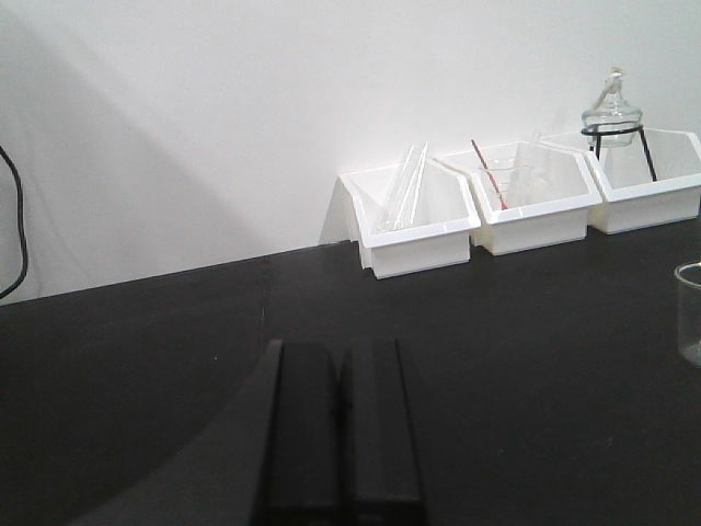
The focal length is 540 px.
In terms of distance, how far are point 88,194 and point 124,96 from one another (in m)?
0.160

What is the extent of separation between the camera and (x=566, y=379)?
43.6cm

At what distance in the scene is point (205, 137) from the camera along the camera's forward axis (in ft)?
2.715

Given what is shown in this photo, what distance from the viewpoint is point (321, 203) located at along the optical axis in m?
0.877

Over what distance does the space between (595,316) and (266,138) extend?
52.9cm

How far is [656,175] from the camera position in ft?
2.530

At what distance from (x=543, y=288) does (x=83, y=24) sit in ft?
2.312

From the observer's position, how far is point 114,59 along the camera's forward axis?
2.571ft

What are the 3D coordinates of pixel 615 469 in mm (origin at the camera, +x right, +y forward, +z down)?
(171, 338, 143)

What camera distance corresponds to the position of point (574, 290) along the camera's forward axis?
58.0cm

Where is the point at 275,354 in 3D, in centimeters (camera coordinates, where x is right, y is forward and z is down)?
(-1.3, 11.1, 2.4)

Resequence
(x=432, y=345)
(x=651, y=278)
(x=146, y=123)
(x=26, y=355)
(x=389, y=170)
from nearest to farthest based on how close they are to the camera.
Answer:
(x=432, y=345), (x=651, y=278), (x=26, y=355), (x=146, y=123), (x=389, y=170)

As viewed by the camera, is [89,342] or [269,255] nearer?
[89,342]

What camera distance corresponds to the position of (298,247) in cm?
89.2

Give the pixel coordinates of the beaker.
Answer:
(690, 312)

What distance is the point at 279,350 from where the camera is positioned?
4.43 inches

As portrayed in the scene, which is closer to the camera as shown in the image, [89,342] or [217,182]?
[89,342]

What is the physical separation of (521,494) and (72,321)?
2.057 ft
